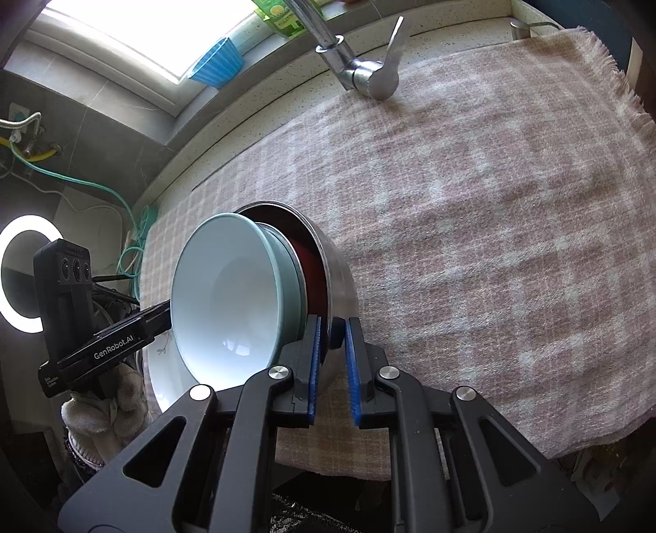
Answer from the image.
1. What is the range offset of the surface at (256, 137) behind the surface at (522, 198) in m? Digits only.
0.247
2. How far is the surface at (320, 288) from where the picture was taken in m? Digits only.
0.129
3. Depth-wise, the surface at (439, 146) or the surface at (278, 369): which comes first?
surface at (278, 369)
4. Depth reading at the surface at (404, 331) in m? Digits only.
0.186
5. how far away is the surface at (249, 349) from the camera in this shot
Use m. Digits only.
0.155
